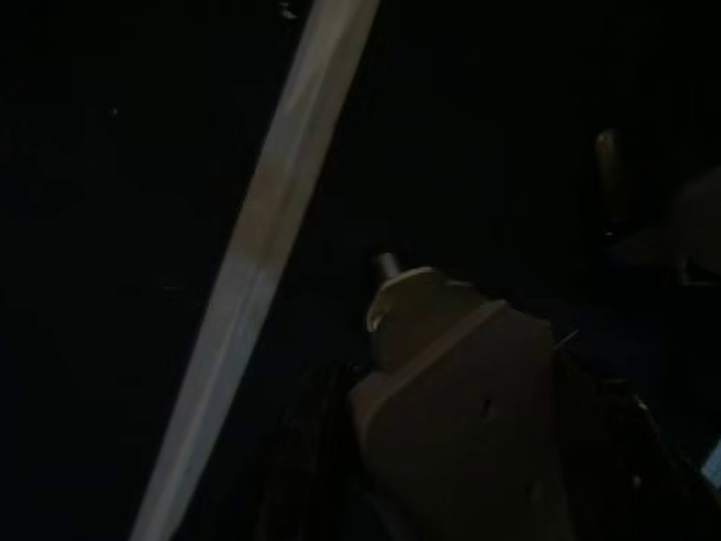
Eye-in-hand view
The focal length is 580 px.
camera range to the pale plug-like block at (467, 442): 9.6 centimetres.
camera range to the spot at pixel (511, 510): 9.4 centimetres.
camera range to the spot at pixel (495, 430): 9.6 centimetres.
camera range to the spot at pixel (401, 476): 8.8 centimetres.
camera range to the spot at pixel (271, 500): 7.0 centimetres.
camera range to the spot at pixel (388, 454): 8.7 centimetres.
